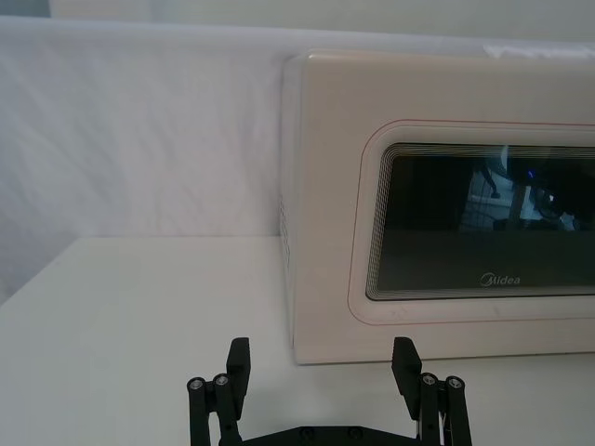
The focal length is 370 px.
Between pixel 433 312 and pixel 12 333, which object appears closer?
pixel 433 312

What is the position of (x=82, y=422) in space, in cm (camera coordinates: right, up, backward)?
(-15.7, -14.3, -26.3)

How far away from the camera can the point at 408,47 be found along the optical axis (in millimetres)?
490

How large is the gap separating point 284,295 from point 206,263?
12.4 centimetres

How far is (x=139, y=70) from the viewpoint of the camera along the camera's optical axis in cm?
46.7

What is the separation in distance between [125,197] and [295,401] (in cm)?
39.2

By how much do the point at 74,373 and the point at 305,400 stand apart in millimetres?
193

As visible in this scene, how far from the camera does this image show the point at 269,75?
0.487 meters

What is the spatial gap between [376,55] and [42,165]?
489 millimetres

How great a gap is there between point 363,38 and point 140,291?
423 millimetres

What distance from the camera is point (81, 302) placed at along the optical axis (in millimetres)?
393

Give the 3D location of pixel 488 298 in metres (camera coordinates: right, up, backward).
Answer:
(0.153, -0.062, -0.298)

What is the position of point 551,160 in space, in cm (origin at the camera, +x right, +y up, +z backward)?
(17.6, 4.4, -25.6)

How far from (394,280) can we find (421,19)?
50.2 centimetres

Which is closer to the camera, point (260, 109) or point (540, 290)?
point (540, 290)

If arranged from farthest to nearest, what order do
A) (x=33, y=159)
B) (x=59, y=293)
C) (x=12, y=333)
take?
1. (x=33, y=159)
2. (x=59, y=293)
3. (x=12, y=333)

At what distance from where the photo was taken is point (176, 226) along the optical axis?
0.554 m

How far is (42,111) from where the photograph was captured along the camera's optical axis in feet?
1.554

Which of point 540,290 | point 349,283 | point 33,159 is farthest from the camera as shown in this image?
point 33,159

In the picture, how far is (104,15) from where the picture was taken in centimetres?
53.7

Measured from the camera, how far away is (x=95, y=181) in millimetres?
516

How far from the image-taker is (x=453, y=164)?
0.821ft

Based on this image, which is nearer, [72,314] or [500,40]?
[72,314]
